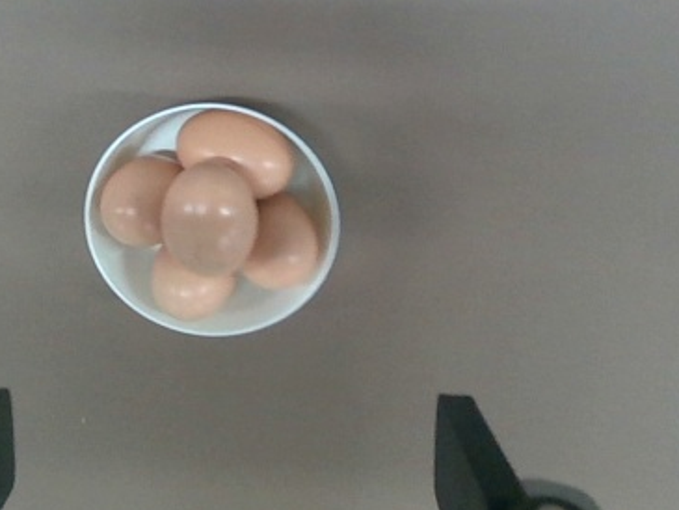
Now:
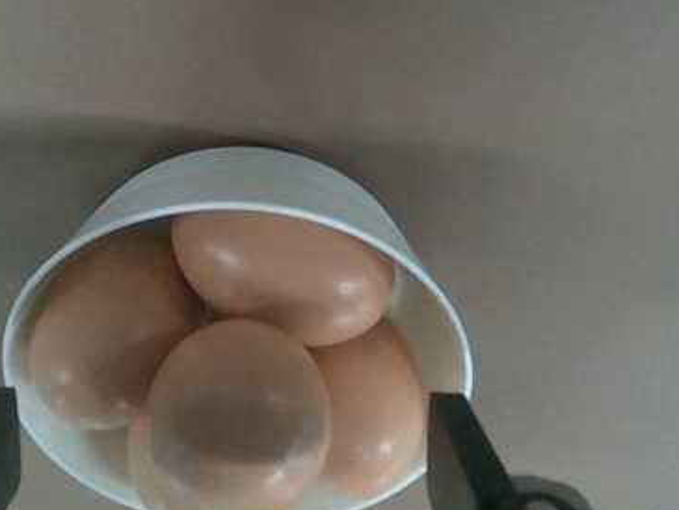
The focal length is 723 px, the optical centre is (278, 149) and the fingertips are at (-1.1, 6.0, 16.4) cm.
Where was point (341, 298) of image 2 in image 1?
[266, 166]
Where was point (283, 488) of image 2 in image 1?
[228, 254]
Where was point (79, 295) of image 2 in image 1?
[130, 167]
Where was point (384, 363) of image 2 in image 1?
[291, 212]
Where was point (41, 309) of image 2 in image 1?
[111, 175]
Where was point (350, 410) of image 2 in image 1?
[271, 233]
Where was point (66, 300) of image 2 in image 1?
[125, 169]
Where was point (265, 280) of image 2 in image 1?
[228, 153]
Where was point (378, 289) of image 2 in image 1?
[286, 163]
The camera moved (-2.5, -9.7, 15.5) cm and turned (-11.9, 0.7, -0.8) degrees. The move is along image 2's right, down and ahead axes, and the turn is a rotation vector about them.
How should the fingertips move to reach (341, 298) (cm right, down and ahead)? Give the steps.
Match in image 1: (266, 166)
Lens distortion: small
With the camera's turn undone = (266, 166) rotated by (11.9, -0.7, 0.8) degrees = (258, 14)
Shift in y = 14 - 298 = -284 px
Pixels from centre = 14 - 149 = -135 px
Depth = (focal length * move down - pixels from centre * move ahead) / shift = (723 * (-9.7) - (-135) * 15.5) / (-284) = (-7013.1 - (-2092.5)) / (-284) = -4920.6 / (-284) = 17.3 cm
Right of the camera = (x - centre x) * depth / focal length = (341 - 278) * 17.3 / 723 = 1.5 cm
Down from the camera = (y - centre y) * depth / focal length = (298 - 149) * 17.3 / 723 = 3.6 cm
From the fingertips = (right, down, depth) - fingertips = (1.5, 3.6, 17.3) - (-1.1, 6.0, 16.4) = (2.6, -2.4, 0.9) cm
If I closed now, would that point be between the fingertips? no
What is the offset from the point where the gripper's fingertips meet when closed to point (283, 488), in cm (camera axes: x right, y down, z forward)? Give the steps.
Match in image 1: (228, 254)
Lens distortion: small
With the camera's turn undone = (228, 254) rotated by (11.9, -0.7, 0.8) degrees = (219, 102)
Shift in y = 102 - 488 = -386 px
Pixels from centre = 102 - 149 = -47 px
Depth = (focal length * move down - pixels from centre * move ahead) / shift = (723 * (-9.7) - (-47) * 15.5) / (-386) = (-7013.1 - (-728.5)) / (-386) = -6284.6 / (-386) = 16.3 cm
Right of the camera = (x - centre x) * depth / focal length = (283 - 278) * 16.3 / 723 = 0.1 cm
Down from the camera = (y - centre y) * depth / focal length = (488 - 149) * 16.3 / 723 = 7.6 cm
From the fingertips = (right, down, depth) - fingertips = (0.1, 7.6, 16.3) - (-1.1, 6.0, 16.4) = (1.2, 1.6, -0.1) cm
If I closed now, would that point be between the fingertips? maybe
